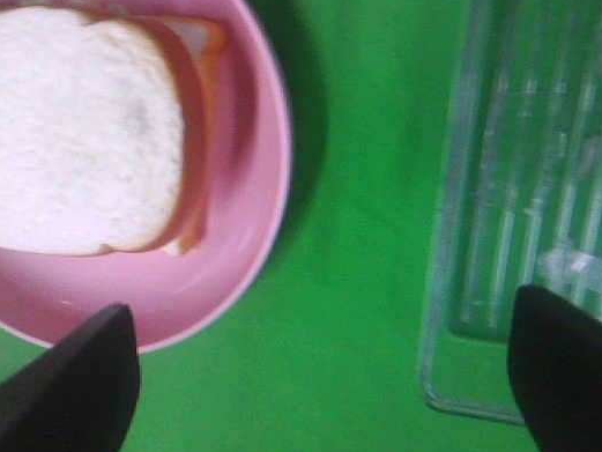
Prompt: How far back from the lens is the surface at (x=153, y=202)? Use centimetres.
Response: 23.6 cm

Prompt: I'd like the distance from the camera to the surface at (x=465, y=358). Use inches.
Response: 10.8 in

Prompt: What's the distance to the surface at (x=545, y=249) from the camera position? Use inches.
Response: 9.8 in

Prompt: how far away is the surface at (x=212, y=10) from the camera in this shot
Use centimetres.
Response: 24.3 cm

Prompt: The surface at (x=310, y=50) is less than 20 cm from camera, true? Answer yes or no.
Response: no

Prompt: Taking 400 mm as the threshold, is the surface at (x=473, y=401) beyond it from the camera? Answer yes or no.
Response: no

